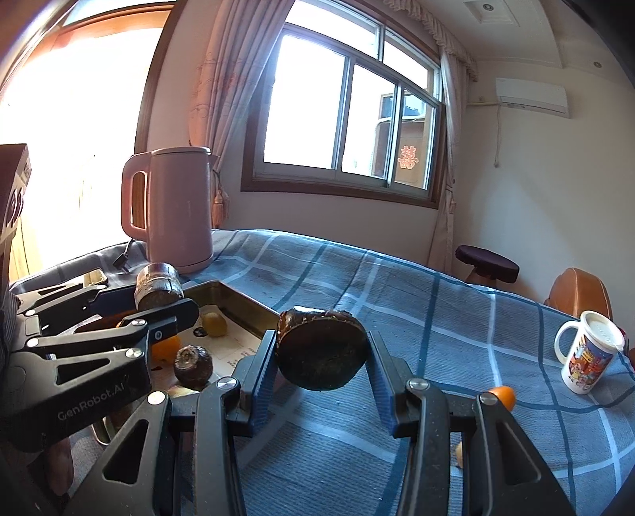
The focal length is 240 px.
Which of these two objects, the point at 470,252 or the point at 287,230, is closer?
the point at 287,230

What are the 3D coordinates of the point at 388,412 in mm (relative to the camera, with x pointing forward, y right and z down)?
(68, 22, 45)

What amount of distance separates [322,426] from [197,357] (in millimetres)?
121

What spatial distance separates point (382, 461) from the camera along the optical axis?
0.138 metres

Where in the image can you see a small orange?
(502, 395)

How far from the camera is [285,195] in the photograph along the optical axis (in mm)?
1251

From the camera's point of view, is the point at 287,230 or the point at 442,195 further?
the point at 442,195

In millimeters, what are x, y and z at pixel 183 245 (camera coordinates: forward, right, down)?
(389, -247, -51)

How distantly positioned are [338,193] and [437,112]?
4.774 feet

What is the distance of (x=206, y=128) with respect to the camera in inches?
32.24

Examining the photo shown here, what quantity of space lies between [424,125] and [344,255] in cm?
214.9

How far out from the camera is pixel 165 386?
173 mm

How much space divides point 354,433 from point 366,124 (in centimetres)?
179.3

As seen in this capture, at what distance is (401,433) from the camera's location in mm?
61

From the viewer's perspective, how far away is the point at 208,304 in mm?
289

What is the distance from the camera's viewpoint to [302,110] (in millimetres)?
1197

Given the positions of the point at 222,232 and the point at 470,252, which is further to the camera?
the point at 470,252

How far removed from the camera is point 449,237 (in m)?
2.107
